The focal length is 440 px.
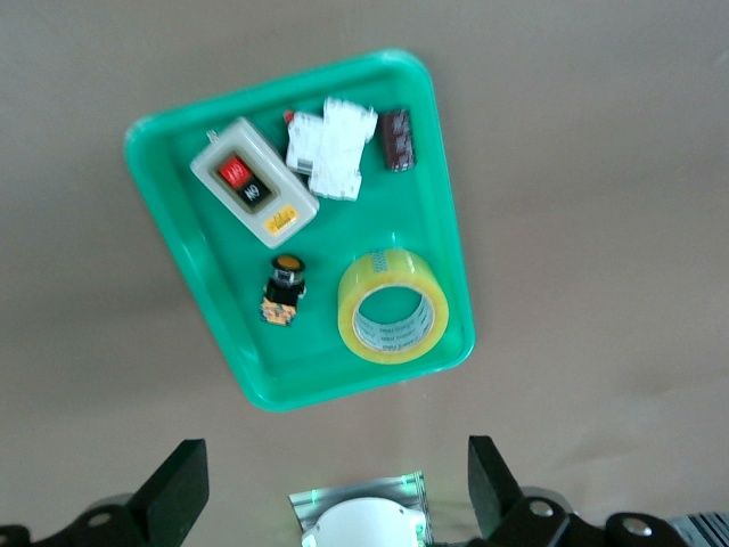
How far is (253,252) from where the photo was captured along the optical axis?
1.443 feet

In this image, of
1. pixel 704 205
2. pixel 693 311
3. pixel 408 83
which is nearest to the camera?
pixel 408 83

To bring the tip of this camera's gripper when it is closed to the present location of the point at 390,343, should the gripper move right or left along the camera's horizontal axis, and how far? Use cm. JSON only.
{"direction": "right", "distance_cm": 3.3}

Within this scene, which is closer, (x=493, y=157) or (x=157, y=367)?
(x=493, y=157)

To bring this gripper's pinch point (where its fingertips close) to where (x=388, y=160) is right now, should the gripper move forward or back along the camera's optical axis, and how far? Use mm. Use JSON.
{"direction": "forward", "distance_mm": 222}

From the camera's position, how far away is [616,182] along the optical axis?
445mm

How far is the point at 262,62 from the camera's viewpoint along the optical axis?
0.36 meters

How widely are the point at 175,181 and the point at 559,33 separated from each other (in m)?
0.36

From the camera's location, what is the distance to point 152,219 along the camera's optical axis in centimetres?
41.6

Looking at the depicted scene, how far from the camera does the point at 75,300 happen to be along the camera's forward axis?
447 mm

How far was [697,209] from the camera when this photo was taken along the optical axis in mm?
468

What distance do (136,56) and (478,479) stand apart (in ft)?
1.29

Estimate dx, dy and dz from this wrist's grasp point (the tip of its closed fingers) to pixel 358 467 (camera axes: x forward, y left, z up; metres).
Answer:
(0.441, 0.003, -0.198)

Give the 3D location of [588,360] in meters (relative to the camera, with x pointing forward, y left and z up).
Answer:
(0.554, -0.278, -0.104)

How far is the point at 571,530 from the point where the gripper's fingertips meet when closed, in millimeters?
87

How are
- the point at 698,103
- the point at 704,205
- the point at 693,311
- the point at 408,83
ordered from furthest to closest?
the point at 693,311 → the point at 704,205 → the point at 698,103 → the point at 408,83

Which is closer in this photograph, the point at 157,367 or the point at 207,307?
the point at 207,307

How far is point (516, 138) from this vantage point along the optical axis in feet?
1.36

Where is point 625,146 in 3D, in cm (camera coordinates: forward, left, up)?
(42.8, -25.2, 12.9)

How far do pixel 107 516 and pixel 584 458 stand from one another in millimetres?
695

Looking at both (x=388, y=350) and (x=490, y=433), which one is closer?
(x=388, y=350)

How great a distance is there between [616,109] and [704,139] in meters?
0.10

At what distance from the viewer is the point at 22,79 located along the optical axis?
353 mm

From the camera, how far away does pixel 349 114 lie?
357mm

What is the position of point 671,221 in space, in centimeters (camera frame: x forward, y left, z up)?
(47.2, -32.7, 6.1)

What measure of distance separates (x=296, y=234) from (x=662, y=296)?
431mm

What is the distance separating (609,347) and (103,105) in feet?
1.97
